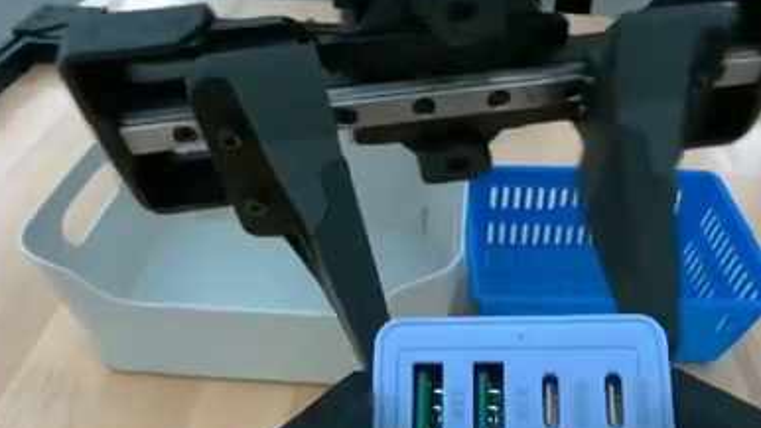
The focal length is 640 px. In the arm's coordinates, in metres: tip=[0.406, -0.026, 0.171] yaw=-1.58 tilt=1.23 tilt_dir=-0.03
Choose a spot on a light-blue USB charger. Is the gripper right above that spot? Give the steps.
Light-blue USB charger: pixel (527, 405)
Where the gripper would land: (511, 391)
Error right in the image ≈ 0.001 m
Error up in the image ≈ -0.011 m
Image right, in the arm's axes = (cos(yaw), sin(yaw)) = (cos(-1.58), sin(-1.58)) = (-0.009, -1.000)
Image up, in the arm's axes = (-sin(yaw), cos(yaw)) = (1.000, -0.009)
Move = error right · image right + error up · image up = 0.001 · (-0.009, -1.000) + (-0.011) · (1.000, -0.009) = (-0.011, -0.001) m
Goal = tip + move = (0.406, -0.026) + (-0.011, -0.001) = (0.395, -0.027) m
Distance to move = √((-0.011)² + (-0.001)²) = 0.011 m
Lined up (within 0.02 m)? 0.011 < 0.02, so yes
